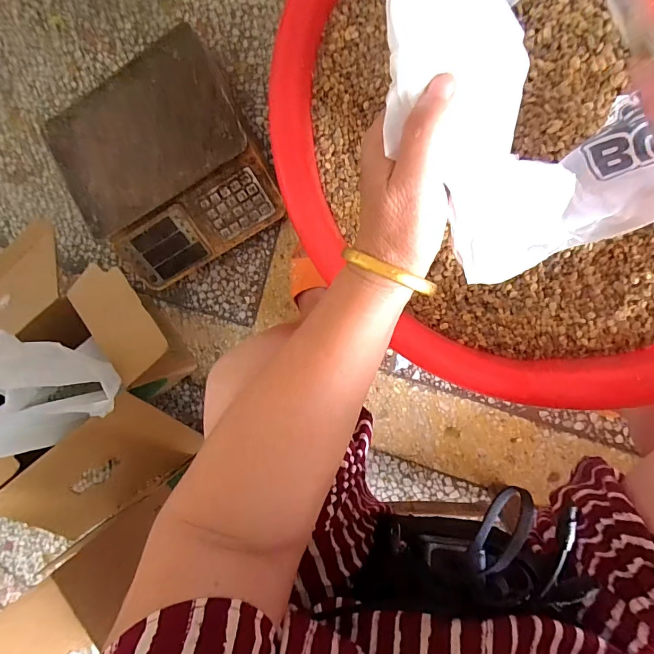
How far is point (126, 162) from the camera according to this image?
711 millimetres

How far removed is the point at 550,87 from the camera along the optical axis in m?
0.334

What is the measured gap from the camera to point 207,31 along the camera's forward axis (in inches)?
30.16

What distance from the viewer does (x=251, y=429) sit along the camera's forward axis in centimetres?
24.7

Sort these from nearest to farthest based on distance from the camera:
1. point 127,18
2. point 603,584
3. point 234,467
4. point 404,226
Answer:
1. point 404,226
2. point 234,467
3. point 603,584
4. point 127,18

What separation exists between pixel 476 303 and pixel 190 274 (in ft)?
1.969

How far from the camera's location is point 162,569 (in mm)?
234

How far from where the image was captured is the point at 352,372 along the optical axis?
0.243m

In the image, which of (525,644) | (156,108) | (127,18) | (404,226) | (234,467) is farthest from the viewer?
(127,18)

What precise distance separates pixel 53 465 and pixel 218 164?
601 mm

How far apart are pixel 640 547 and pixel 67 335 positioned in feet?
2.509

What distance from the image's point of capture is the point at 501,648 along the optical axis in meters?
0.281

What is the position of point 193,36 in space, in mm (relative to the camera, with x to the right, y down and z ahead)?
(-222, -483, 658)

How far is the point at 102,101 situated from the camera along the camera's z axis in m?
0.701

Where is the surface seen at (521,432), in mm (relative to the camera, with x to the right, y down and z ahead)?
(362, 196, 737)

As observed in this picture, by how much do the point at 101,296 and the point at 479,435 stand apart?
2.276ft

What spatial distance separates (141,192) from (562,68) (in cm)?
65.6

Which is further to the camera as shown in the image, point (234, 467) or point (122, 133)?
point (122, 133)

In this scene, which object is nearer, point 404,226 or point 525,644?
point 404,226

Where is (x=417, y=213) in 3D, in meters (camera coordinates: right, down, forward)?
(0.046, -0.058, 0.200)

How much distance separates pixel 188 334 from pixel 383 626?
2.173 ft

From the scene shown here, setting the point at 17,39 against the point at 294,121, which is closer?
the point at 294,121

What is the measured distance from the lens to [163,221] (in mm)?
726
